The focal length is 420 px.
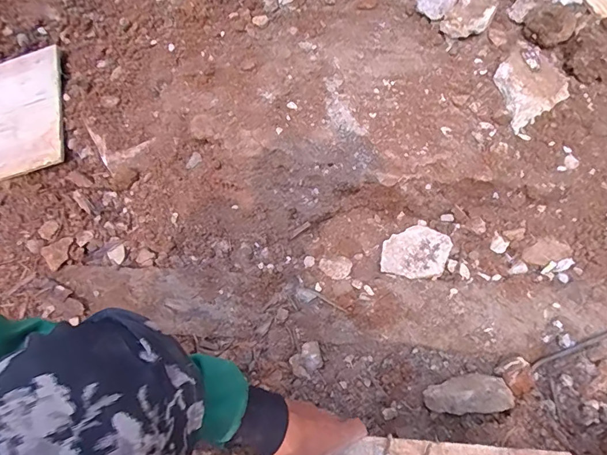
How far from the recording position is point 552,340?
69.4 centimetres

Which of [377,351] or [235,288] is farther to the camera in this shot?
[235,288]

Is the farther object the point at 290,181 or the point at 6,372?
the point at 290,181

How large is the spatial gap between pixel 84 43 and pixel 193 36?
0.291 meters

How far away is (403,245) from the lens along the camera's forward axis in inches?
31.41

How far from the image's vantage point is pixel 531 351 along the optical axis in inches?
27.23

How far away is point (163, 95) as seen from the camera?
90.4cm

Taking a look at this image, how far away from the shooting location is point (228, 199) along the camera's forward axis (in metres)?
0.856

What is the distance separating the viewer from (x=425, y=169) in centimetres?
73.7

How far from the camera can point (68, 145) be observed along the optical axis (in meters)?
0.943

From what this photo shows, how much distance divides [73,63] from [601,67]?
1123mm

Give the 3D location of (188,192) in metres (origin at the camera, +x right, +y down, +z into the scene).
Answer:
(-0.242, -0.074, 0.879)

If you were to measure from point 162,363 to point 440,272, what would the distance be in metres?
0.627

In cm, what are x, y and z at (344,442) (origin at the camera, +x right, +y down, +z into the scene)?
(4.4, 23.1, 45.1)

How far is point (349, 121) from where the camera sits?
2.585 feet

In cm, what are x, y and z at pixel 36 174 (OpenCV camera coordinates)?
(-59.6, -11.9, 93.5)

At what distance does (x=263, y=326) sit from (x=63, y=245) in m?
0.486

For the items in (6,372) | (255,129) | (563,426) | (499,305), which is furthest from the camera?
(255,129)

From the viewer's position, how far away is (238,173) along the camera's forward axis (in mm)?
827

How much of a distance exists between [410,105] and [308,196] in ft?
0.851

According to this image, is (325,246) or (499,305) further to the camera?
(325,246)

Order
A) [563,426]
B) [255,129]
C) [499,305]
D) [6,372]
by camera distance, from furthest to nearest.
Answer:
[255,129]
[499,305]
[563,426]
[6,372]
